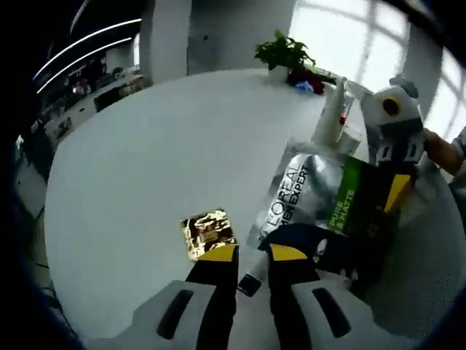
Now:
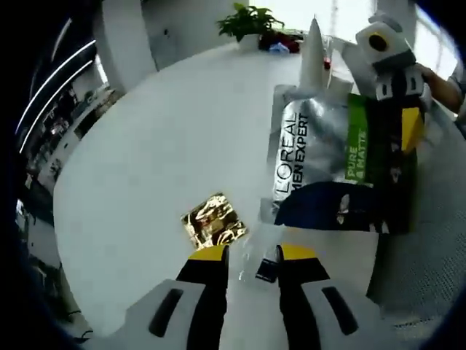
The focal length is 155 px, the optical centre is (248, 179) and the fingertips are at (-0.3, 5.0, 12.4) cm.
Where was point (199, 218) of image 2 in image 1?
[198, 225]
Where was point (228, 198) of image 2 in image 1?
[227, 216]
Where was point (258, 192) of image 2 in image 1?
[252, 219]
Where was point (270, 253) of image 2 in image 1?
[252, 271]
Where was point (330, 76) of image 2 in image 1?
[342, 132]
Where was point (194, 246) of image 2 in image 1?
[187, 249]
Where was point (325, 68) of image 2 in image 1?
[340, 123]
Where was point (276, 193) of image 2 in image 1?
[266, 224]
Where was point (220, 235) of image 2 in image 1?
[212, 245]
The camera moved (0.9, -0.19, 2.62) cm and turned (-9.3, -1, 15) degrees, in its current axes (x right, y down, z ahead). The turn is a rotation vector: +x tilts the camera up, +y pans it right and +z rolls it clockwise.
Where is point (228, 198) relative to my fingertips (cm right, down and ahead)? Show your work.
Match in image 1: (227, 216)
Lens distortion: small
Corrected for the turn = (227, 216) rotated by (9.3, 1, -15) degrees = (237, 194)
Disparity in x = 237 - 228 = 9 px, too small to triangulate
Depth by eye ~ 18.7 cm
Right of the camera = (x - centre x) * depth / focal length = (228 - 248) * 18.7 / 155 = -2.4 cm
Down from the camera = (y - centre y) * depth / focal length = (198 - 179) * 18.7 / 155 = 2.3 cm
From the fingertips = (right, down, depth) - fingertips = (-2.4, 2.3, 18.7) - (-0.3, 5.0, 12.4) = (-2.1, -2.7, 6.3) cm
If I closed now, would that point be between the fingertips? no
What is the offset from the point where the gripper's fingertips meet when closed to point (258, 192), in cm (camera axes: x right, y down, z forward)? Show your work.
Match in image 1: (252, 219)
Lens distortion: small
Corrected for the turn = (252, 219) rotated by (9.3, 1, -15) degrees = (261, 191)
Disparity in x = 261 - 258 = 3 px, too small to triangulate
Depth by eye ~ 18.7 cm
Right of the camera = (x - centre x) * depth / focal length = (258 - 248) * 18.7 / 155 = 1.2 cm
Down from the camera = (y - centre y) * depth / focal length = (192 - 179) * 18.7 / 155 = 1.6 cm
From the fingertips = (right, down, depth) - fingertips = (1.2, 1.6, 18.7) - (-0.3, 5.0, 12.4) = (1.5, -3.4, 6.3) cm
If I closed now, would that point be between the fingertips? no
